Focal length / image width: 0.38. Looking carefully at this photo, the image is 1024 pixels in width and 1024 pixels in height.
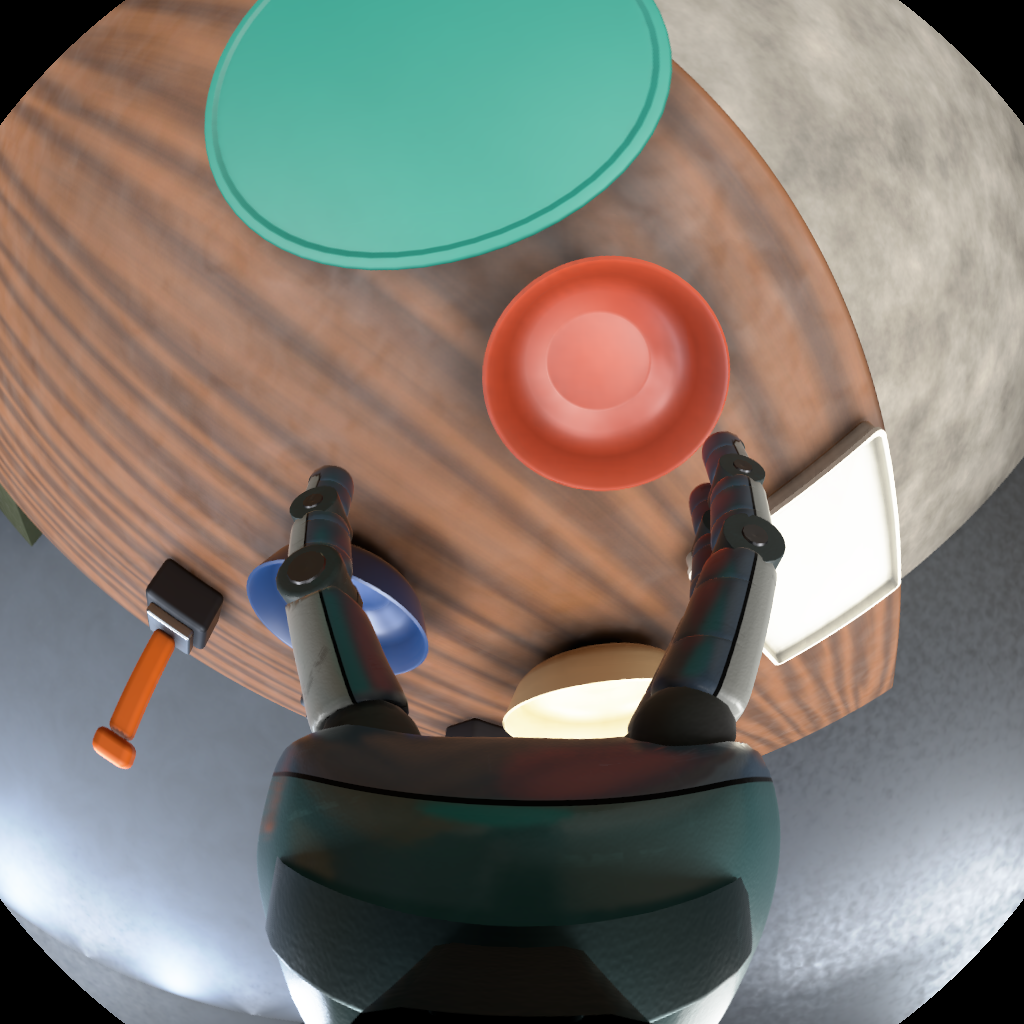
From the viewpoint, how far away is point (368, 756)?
39 millimetres

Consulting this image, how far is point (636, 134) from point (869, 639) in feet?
2.193

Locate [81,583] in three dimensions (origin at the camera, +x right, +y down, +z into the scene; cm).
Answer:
(-271.7, 45.1, 130.7)

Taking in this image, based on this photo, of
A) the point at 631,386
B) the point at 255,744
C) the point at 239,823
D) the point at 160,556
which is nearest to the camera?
the point at 631,386

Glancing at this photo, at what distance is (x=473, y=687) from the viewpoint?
1.384 feet

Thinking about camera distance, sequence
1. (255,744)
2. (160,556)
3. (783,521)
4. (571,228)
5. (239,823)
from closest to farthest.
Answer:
(571,228), (783,521), (160,556), (239,823), (255,744)

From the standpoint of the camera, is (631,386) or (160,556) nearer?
(631,386)

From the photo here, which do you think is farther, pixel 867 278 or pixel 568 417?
pixel 867 278

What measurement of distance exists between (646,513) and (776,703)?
554 mm

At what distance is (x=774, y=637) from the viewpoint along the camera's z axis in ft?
1.143

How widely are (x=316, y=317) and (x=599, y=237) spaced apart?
0.150 m

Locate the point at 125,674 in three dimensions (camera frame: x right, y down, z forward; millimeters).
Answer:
(-2288, 962, 1315)

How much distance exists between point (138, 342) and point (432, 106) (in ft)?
0.839

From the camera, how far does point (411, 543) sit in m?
0.273

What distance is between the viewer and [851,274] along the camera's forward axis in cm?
70.3

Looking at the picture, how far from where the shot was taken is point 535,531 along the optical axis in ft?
0.859

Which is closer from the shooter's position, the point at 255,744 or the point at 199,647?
the point at 199,647

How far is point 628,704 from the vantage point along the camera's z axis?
40.2 cm

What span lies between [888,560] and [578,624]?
35.1 centimetres

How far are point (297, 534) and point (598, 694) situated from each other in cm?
40.9

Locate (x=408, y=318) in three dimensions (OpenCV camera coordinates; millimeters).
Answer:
(-52, -98, 174)

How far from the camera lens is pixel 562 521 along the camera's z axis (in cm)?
25.5

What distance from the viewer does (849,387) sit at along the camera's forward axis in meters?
0.176
